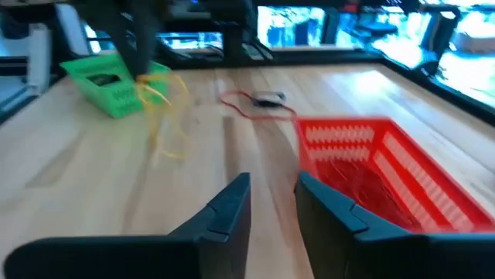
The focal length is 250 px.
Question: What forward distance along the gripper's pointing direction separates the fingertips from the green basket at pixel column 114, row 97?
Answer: Still 26.0 cm.

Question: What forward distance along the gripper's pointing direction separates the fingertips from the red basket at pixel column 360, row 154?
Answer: Still 17.6 cm.

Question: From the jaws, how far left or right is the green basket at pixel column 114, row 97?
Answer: Maybe 21.0 cm to the left.

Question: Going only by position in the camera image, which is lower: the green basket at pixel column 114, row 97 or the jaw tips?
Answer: In the camera image, the jaw tips appear lower than the green basket at pixel column 114, row 97.

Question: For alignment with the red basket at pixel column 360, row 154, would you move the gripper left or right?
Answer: Right, as far as I can tell.

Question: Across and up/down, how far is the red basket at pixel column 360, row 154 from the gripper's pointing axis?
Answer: You'd move 11.6 cm to the right and 6.5 cm down.

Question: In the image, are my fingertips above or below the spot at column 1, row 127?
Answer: In the image, the fingertips are below the spot at column 1, row 127.

